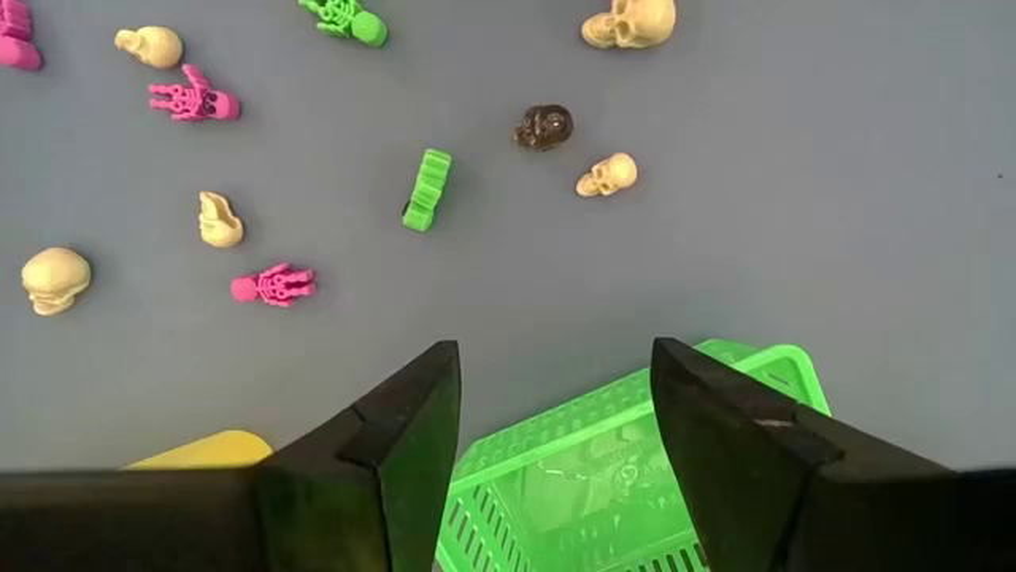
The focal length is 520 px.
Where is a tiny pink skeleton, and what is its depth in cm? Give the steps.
Pixel: (280, 285)
Endpoints: (232, 284), (313, 284)
Size in pixels = 313 - 232 = 81 px
True size: about 3.5 cm
Depth = focal length * true size / size in pixels = 520 * 3.5 / 81 = 22.5 cm
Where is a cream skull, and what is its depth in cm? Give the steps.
Pixel: (605, 30)
Endpoints: (584, 23), (675, 23)
Size in pixels = 675 - 584 = 91 px
True size: about 3.4 cm
Depth = focal length * true size / size in pixels = 520 * 3.4 / 91 = 19.4 cm
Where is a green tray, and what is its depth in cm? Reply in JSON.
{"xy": [565, 502], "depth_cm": 24.8}
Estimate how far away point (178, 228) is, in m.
0.234
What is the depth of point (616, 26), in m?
0.197
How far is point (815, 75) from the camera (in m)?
0.209
